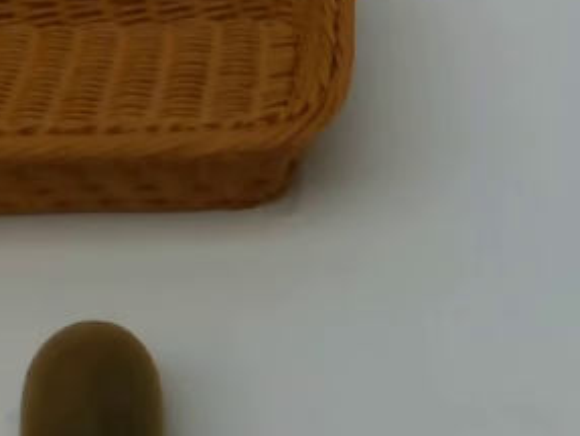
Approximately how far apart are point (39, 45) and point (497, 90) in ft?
0.778

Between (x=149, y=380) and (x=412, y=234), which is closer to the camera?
(x=149, y=380)

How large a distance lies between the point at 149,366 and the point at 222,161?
0.101 metres

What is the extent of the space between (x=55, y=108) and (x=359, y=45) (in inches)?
6.23

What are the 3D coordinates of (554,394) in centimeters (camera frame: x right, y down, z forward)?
(10.0, 6.6, 45.5)

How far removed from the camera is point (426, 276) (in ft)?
1.664

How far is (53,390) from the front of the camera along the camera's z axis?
41.9cm

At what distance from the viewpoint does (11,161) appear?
49.7 centimetres

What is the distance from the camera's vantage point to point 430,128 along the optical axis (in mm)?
581

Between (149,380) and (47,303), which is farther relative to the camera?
(47,303)

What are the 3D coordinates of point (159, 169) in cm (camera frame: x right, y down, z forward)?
(-5.4, -2.0, 51.0)

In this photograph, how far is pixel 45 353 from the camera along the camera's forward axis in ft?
1.411

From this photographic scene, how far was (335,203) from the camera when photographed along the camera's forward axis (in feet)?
1.792

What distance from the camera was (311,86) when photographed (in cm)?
50.2

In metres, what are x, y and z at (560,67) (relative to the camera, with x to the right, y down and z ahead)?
(0.134, -0.074, 0.607)

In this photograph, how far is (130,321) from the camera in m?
0.504

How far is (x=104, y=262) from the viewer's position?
533 millimetres

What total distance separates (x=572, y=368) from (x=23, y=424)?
205 millimetres

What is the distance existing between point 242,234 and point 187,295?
4.2 cm

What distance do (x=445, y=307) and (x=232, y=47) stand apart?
0.208m
